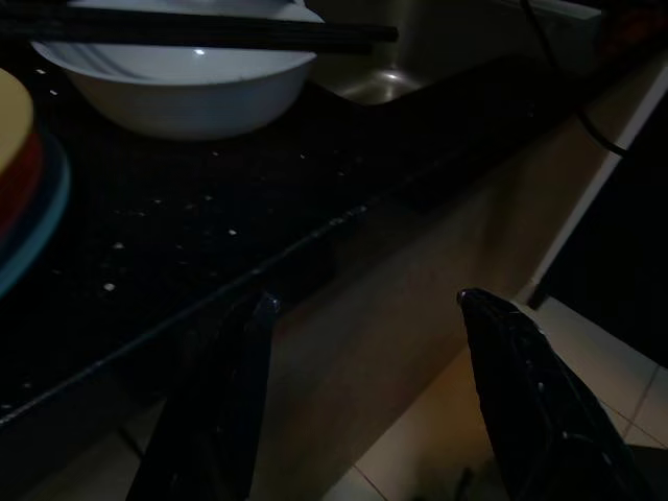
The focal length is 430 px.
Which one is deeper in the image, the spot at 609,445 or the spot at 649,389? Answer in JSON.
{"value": "spot at 649,389"}
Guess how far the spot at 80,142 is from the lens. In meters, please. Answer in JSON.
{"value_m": 0.221}
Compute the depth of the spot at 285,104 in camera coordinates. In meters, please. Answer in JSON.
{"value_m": 0.255}
